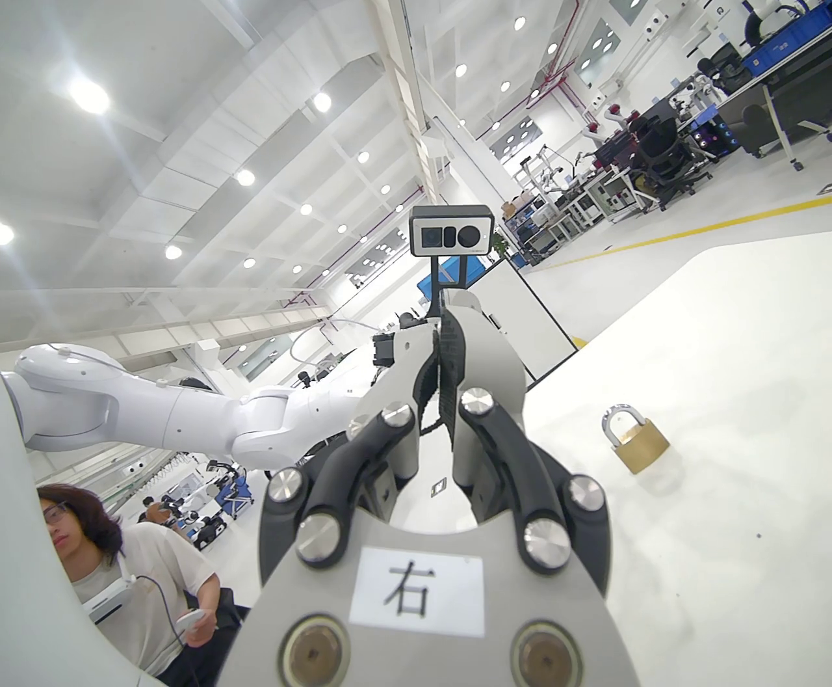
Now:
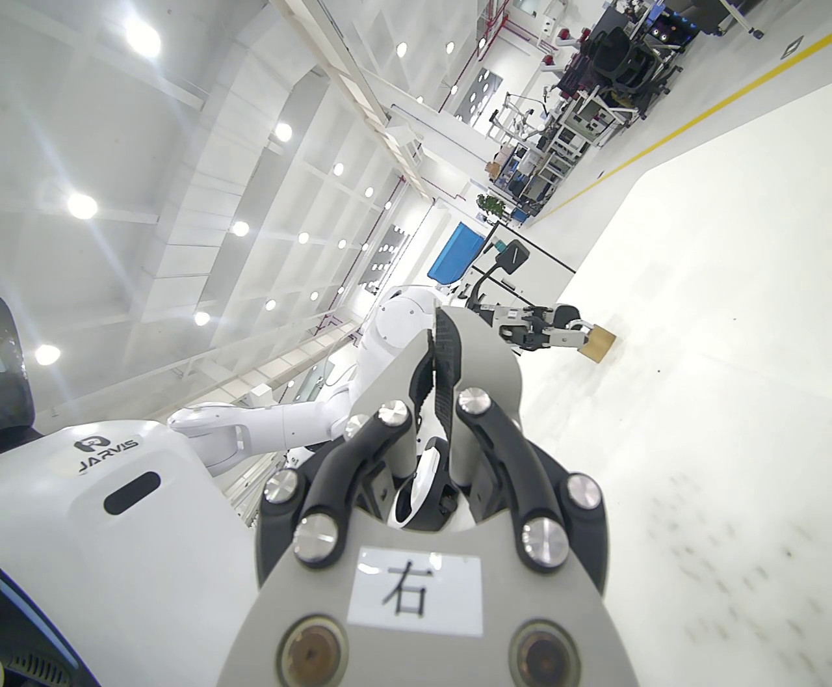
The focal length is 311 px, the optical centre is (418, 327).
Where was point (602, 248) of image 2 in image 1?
[640, 315]
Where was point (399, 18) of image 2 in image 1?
[470, 36]
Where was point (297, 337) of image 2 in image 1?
[265, 304]
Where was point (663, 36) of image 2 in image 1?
[702, 142]
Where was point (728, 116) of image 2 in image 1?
[748, 232]
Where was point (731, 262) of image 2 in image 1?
out of view
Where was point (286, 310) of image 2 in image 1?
[263, 274]
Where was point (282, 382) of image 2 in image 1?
[234, 343]
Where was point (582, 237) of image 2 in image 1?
[574, 301]
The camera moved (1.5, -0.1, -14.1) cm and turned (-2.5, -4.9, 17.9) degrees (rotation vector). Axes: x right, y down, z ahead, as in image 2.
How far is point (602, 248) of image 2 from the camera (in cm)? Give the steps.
Same point in image 1: (640, 315)
Lens distortion: small
Without the rotation = (640, 315) rotated by (2.5, 4.9, -17.9) degrees = (666, 223)
Parallax in x = 666 - 602 = 64 px
Pixels from centre = 666 - 418 = 248 px
Depth = (focal length * move right - pixels from centre * move ahead) / parallax = (311 * 1.5 - 248 * (-14.1)) / 64 = (466.5 - (-3496.8)) / 64 = 3963.3 / 64 = 61.9 cm
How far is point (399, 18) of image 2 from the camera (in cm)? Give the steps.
Same point in image 1: (470, 36)
Lens distortion: too large to triangulate
Depth by eye ~ 394.7 cm
